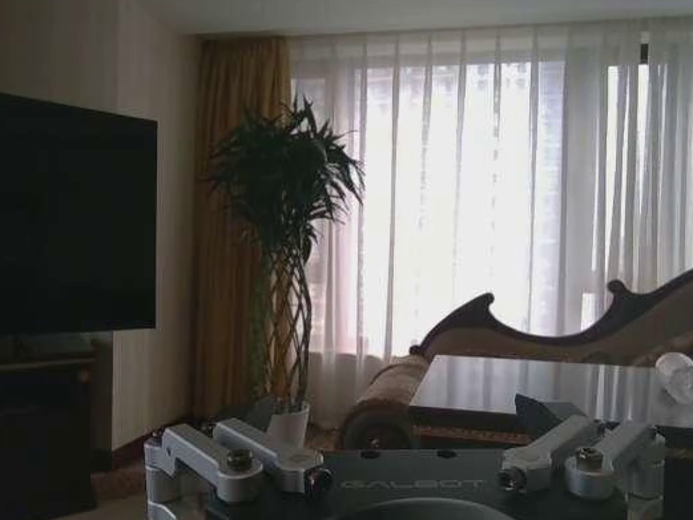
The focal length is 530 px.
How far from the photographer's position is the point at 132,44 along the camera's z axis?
246.8 centimetres

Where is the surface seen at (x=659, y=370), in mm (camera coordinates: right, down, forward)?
(514, 181, 825)

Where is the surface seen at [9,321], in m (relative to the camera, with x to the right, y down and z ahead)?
(-1.256, 0.230, 1.988)

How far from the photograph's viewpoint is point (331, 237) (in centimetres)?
302.7

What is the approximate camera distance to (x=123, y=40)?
2.41 m

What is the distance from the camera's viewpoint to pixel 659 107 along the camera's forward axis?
2.65 meters

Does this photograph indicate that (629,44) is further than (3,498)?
Yes

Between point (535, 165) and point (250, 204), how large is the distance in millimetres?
1518

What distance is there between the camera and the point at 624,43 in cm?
267.8

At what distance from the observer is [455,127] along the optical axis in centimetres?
286.1

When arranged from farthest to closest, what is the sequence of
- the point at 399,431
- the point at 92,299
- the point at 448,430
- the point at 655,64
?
the point at 655,64 → the point at 92,299 → the point at 399,431 → the point at 448,430

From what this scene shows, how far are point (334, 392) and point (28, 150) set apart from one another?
6.294ft

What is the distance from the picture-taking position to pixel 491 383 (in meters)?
0.88

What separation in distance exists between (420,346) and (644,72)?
1866 millimetres

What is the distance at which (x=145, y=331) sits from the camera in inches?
102.89

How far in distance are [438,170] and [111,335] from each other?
6.052ft

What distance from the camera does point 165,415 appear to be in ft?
9.23

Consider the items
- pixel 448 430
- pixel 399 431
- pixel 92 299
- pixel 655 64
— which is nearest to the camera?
pixel 448 430

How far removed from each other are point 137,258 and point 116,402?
71.1cm

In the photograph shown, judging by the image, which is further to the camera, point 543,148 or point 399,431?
point 543,148

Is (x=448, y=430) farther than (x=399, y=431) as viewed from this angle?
No

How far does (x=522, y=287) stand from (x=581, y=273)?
0.32 metres

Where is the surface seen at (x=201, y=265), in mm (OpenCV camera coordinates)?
(-818, 31, 3004)
